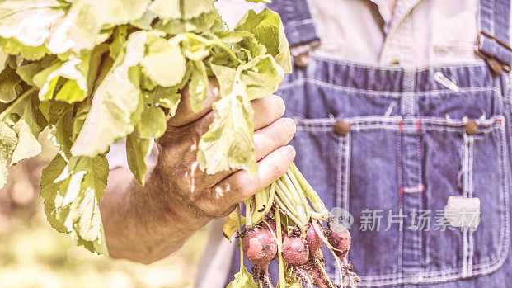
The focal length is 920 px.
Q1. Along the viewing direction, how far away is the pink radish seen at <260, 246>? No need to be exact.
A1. Approx. 67 centimetres.

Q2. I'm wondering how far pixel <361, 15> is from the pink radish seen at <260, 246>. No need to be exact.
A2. Approx. 29 centimetres.

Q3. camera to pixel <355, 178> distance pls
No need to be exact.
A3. Approx. 83 centimetres.

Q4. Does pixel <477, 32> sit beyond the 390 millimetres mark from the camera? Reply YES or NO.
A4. YES.

